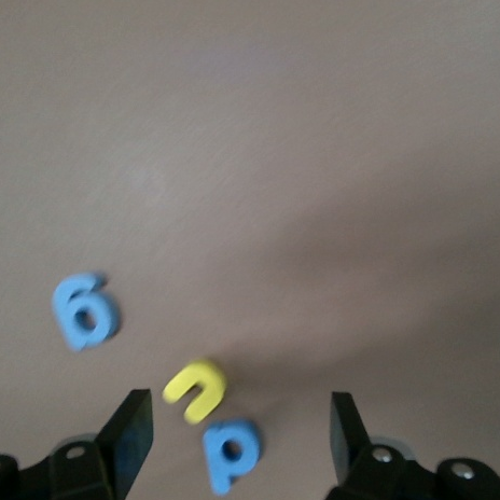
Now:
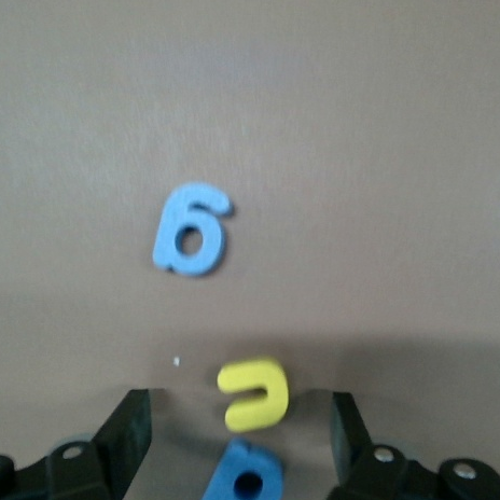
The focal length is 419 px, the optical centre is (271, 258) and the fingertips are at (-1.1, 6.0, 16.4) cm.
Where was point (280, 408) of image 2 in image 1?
[218, 394]
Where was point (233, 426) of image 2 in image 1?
[194, 419]
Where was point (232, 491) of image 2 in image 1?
[223, 459]
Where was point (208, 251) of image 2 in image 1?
[102, 319]
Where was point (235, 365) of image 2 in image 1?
[171, 381]
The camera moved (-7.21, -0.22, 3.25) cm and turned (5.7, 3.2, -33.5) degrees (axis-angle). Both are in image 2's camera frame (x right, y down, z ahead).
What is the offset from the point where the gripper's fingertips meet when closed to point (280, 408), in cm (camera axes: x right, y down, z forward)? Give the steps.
Match in image 1: (218, 394)
Lens distortion: small
Without the rotation = (218, 394) rotated by (-5.7, -3.2, 33.5) degrees = (111, 380)
Shift in x = 111 - 280 = -169 px
Pixels from centre = 111 - 271 = -160 px
Depth = (focal length * move right - pixels from centre * move ahead) / shift = (419 * (-7.21) - (-160) * 3.25) / (-169) = (-3020.99 - (-520)) / (-169) = -2500.99 / (-169) = 14.8 cm
Right of the camera = (x - centre x) * depth / focal length = (280 - 271) * 14.8 / 419 = 0.3 cm
Down from the camera = (y - centre y) * depth / focal length = (408 - 258) * 14.8 / 419 = 5.3 cm
Offset = (right, down, depth) - fingertips = (0.3, 5.3, 14.8) - (-1.1, 6.0, 16.4) = (1.4, -0.7, -1.6) cm
Would closing now pinch that exact spot? yes
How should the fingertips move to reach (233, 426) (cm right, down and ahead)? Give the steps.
Match in image 1: (194, 419)
Lens distortion: small
Without the rotation = (194, 419) rotated by (-5.7, -3.2, 33.5) degrees = (74, 388)
Shift in x = 74 - 233 = -159 px
Pixels from centre = 74 - 271 = -197 px
Depth = (focal length * move right - pixels from centre * move ahead) / shift = (419 * (-7.21) - (-197) * 3.25) / (-159) = (-3020.99 - (-640.25)) / (-159) = -2380.74 / (-159) = 15.0 cm
Right of the camera = (x - centre x) * depth / focal length = (233 - 271) * 15.0 / 419 = -1.4 cm
Down from the camera = (y - centre y) * depth / focal length = (426 - 258) * 15.0 / 419 = 6.0 cm
Offset = (right, down, depth) - fingertips = (-1.4, 6.0, 15.0) - (-1.1, 6.0, 16.4) = (-0.3, 0.0, -1.4) cm
Would closing now pinch that exact spot? yes
